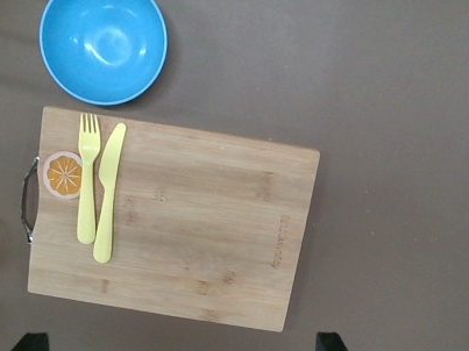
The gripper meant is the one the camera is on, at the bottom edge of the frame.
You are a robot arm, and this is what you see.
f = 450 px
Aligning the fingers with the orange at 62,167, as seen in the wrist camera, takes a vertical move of 0.03 meters up.
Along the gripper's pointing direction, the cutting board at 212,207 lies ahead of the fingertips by 0.38 meters.
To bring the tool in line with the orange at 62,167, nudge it left.
